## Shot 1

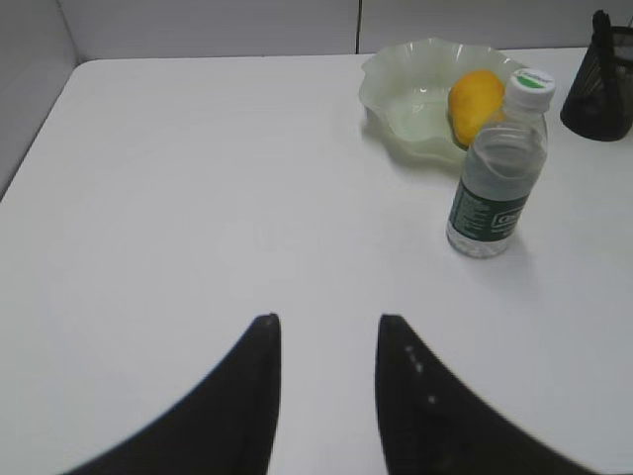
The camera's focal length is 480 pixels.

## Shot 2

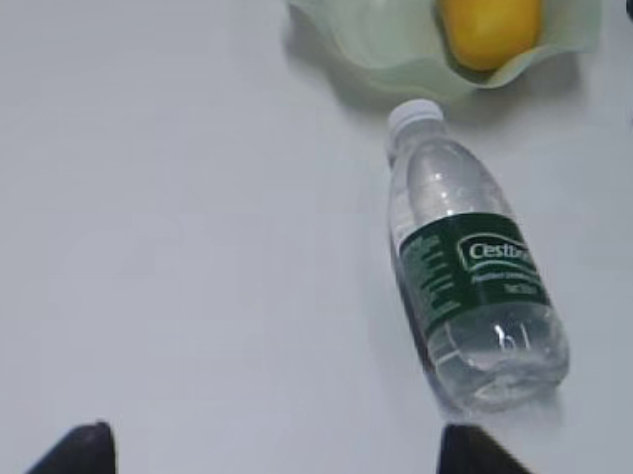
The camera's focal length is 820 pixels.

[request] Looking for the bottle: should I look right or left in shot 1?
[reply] right
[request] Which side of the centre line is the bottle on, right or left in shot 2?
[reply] right
